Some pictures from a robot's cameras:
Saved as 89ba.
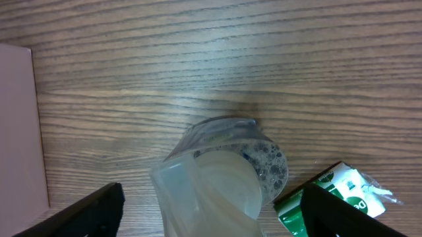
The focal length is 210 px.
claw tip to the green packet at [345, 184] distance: 172 millimeters
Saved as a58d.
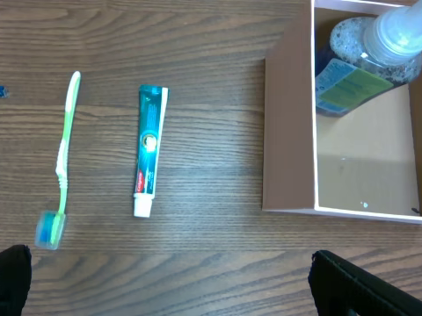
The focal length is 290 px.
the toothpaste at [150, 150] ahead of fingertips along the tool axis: 198 millimeters
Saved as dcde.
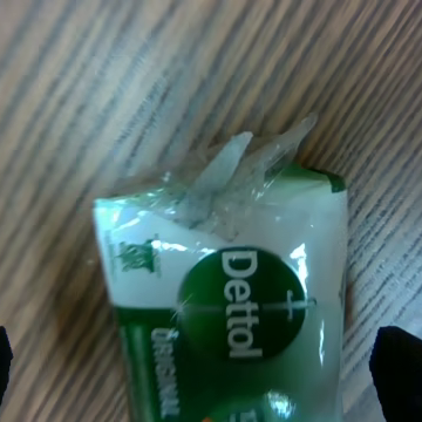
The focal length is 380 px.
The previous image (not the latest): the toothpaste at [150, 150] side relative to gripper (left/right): left
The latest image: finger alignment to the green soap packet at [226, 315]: right: 9 millimeters / up: 15 millimeters
